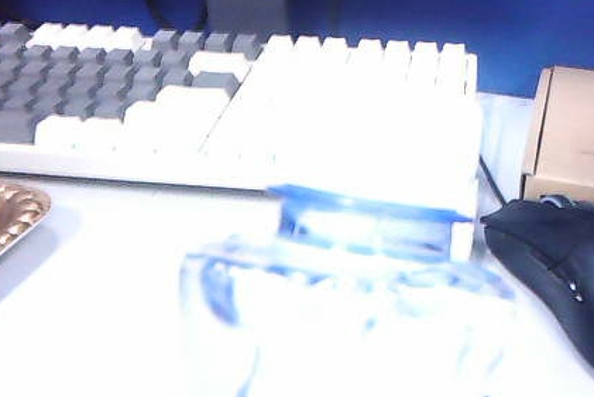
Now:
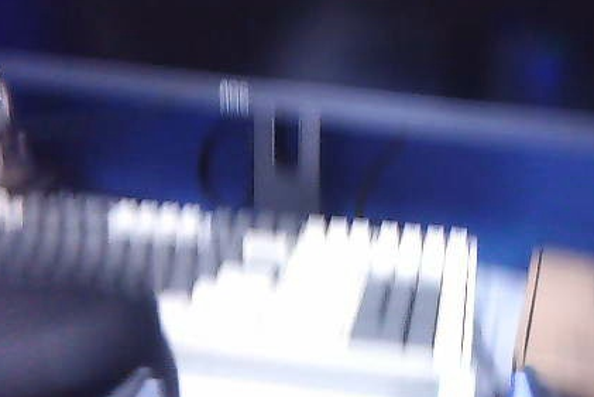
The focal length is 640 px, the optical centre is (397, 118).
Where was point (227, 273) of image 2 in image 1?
[169, 89]
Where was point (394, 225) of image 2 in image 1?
[376, 40]
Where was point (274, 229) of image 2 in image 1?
[230, 46]
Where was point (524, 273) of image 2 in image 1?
[530, 98]
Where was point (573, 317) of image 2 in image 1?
out of view
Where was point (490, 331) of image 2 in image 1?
[491, 160]
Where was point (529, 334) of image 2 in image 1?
[542, 152]
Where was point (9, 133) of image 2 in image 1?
out of view
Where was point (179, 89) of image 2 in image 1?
out of view
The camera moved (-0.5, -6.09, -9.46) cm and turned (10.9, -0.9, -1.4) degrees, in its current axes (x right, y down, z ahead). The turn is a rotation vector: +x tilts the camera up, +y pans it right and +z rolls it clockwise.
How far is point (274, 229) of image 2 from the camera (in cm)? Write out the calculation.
In image 1: (230, 46)
Lens distortion: small
Without the rotation = (230, 46) rotated by (-10.9, 0.9, 1.4) degrees = (242, 164)
Disparity in y = 164 - 229 = -65 px
Pixels from centre = 164 - 118 = 46 px
Depth = (focal length × move down - pixels from centre × move ahead) / disparity = (640 × (-6.09) - 46 × (-9.46)) / (-65) = (-3897.6 - (-435.16)) / (-65) = -3462.44 / (-65) = 53.3 cm
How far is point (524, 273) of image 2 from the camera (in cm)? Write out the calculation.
In image 1: (530, 98)
Lens distortion: small
Without the rotation = (530, 98) rotated by (-10.9, 0.9, 1.4) degrees = (541, 224)
Disparity in y = 224 - 273 = -49 px
Pixels from centre = 224 - 118 = 106 px
Depth = (focal length × move down - pixels from centre × move ahead) / disparity = (640 × (-6.09) - 106 × (-9.46)) / (-49) = (-3897.6 - (-1002.76)) / (-49) = -2894.84 / (-49) = 59.1 cm
